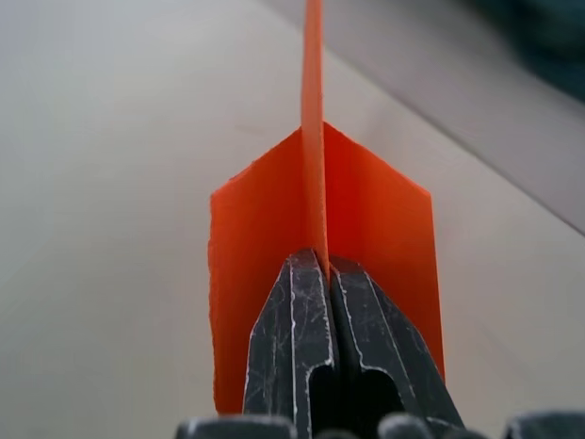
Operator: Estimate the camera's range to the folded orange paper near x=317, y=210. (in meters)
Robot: 0.096 m
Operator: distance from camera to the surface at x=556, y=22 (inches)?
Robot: 7.4 in
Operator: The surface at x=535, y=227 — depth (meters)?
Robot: 0.154 m
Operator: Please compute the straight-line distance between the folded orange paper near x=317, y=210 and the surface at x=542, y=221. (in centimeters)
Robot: 11.7 cm
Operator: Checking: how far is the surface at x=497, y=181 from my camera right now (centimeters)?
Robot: 16.3 cm
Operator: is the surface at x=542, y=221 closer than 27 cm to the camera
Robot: yes
